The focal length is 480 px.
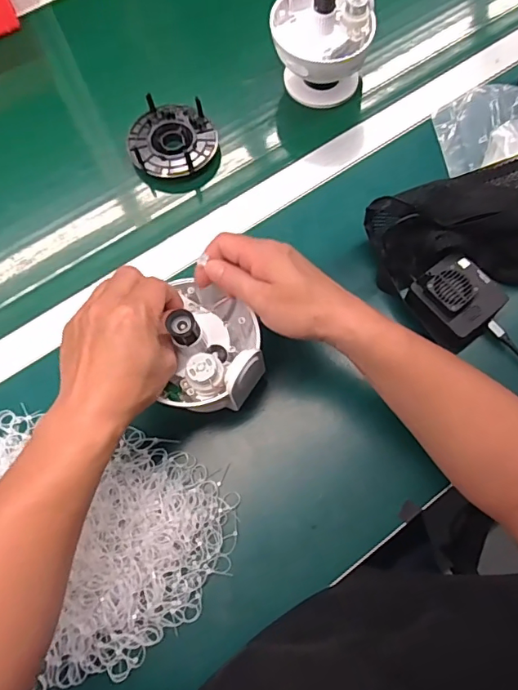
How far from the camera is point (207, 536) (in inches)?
17.05

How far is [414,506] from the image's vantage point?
43.2 cm

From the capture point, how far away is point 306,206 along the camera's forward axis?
22.28 inches

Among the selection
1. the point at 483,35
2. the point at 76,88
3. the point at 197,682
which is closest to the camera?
the point at 197,682

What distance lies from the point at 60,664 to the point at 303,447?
271mm

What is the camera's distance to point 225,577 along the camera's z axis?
0.423 m

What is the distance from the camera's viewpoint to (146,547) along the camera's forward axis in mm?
420

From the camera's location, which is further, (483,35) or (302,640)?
(483,35)

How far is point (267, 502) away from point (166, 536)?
0.093 metres

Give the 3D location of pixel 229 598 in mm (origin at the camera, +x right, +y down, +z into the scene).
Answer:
(-24, 224, 417)

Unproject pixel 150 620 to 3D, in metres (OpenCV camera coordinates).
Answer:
(-0.090, 0.236, 0.410)

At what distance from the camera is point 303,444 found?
463mm

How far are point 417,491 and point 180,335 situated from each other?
0.858 ft

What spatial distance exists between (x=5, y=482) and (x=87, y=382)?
8.4cm

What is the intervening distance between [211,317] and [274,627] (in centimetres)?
27.3

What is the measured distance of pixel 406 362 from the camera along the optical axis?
1.208 feet

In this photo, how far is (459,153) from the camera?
21.87 inches

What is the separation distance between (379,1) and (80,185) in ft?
1.889

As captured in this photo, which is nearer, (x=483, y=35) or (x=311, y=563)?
(x=311, y=563)

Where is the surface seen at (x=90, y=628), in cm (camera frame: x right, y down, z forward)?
(-13.7, 23.5, 40.1)

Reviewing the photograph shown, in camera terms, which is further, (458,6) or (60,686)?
(458,6)

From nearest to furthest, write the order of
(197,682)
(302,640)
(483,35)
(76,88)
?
(302,640) → (197,682) → (483,35) → (76,88)

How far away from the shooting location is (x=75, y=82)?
0.822 m
